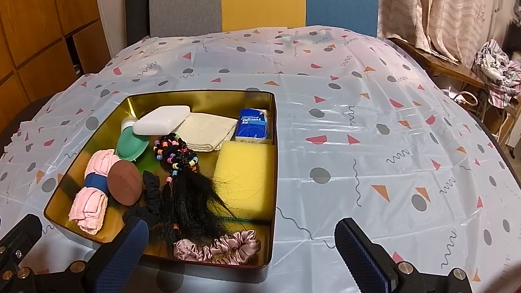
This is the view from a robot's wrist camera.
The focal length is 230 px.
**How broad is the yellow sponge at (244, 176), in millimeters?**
68

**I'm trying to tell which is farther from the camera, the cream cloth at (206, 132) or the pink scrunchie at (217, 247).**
cream cloth

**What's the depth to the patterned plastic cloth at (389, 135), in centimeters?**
36.2

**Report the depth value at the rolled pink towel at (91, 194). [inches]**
9.1

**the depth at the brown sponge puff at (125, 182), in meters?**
0.245

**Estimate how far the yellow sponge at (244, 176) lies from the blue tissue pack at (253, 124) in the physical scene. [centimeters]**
10.3

